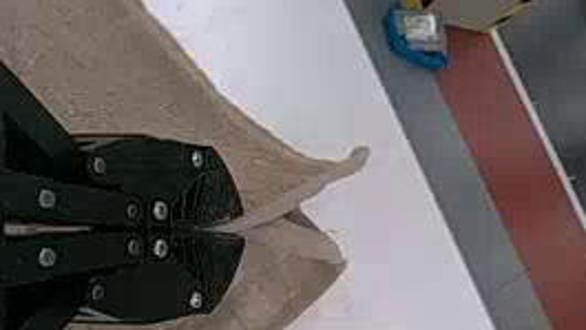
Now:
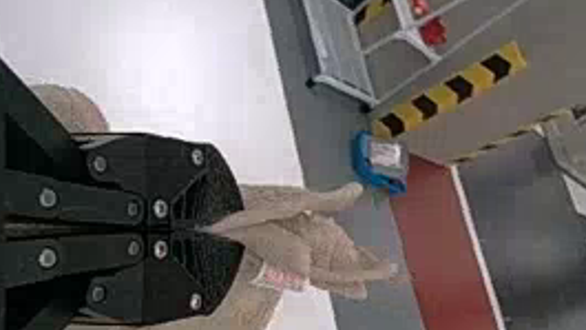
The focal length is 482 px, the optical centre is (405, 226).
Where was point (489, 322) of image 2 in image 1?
[557, 187]
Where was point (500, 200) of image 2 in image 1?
[549, 58]
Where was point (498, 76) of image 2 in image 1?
out of view
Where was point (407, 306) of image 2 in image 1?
[471, 179]
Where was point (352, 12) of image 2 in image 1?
out of view
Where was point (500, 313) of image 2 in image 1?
[566, 176]
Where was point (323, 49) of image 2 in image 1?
out of view
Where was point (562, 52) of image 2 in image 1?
out of view
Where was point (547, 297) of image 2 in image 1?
out of view
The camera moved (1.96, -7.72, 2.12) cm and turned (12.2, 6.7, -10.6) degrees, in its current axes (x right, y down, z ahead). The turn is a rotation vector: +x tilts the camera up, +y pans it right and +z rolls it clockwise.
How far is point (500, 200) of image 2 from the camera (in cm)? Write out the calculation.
Same point in image 1: (549, 58)
Lens distortion: small
Without the rotation = (549, 58) rotated by (-12.2, -6.7, 10.6) degrees = (502, 191)
Shift in y = 191 - 200 = -9 px, too small to triangulate
Depth: about 383.6 cm
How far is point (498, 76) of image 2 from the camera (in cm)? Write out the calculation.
Same point in image 1: out of view, so can't triangulate
Depth: about 211.8 cm
